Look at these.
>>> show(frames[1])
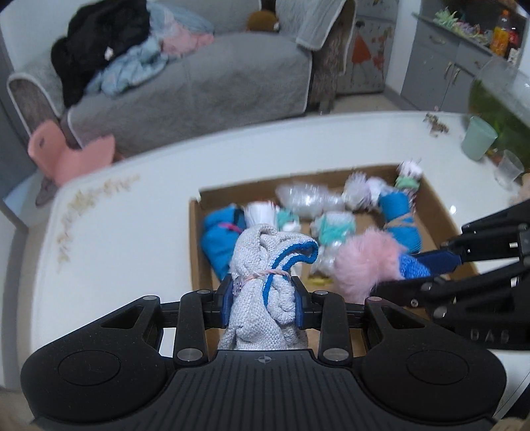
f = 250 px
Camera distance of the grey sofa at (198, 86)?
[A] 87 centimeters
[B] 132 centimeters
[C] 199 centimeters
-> A
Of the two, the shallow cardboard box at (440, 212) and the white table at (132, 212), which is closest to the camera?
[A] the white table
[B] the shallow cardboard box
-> B
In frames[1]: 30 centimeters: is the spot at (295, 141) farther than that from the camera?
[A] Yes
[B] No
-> A
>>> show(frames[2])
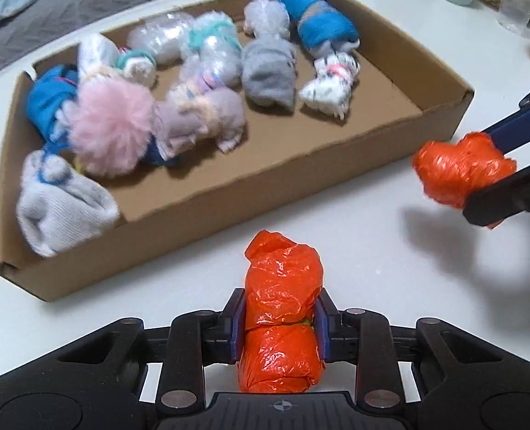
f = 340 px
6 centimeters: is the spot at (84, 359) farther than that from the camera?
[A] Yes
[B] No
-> A
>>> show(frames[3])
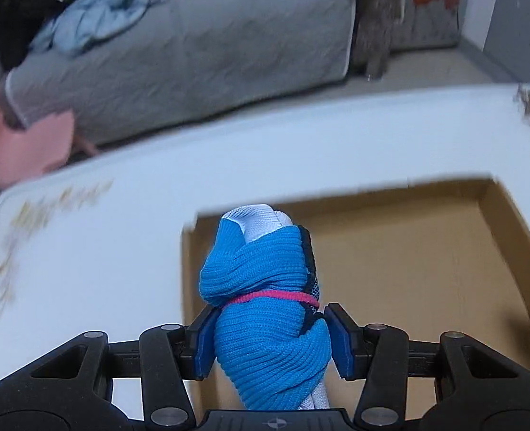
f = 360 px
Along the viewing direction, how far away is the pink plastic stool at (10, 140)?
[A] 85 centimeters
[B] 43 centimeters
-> A
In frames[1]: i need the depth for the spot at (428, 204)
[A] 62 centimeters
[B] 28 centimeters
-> B
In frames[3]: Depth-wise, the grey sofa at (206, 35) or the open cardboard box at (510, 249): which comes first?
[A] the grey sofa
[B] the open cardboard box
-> B
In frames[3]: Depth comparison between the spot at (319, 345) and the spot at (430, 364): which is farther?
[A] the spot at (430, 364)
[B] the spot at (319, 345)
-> B
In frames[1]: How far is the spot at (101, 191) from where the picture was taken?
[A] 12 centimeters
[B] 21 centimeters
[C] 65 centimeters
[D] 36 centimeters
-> D
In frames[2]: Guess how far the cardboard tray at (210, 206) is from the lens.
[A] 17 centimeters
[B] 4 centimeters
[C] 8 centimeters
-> A
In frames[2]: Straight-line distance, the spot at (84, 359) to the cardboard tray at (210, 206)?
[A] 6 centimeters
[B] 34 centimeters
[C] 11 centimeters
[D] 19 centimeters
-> C
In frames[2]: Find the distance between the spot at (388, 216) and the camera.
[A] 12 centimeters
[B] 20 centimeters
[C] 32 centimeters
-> B
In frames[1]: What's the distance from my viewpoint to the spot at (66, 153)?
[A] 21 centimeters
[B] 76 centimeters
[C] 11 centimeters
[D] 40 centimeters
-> B
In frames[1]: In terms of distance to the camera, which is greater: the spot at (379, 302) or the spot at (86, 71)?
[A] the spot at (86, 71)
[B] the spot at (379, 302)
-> A
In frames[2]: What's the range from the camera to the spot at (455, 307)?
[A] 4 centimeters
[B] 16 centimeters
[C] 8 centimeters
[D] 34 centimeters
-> B
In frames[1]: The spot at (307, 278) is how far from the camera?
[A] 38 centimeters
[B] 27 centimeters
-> B
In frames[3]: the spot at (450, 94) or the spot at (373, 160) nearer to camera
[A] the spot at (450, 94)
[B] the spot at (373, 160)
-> B
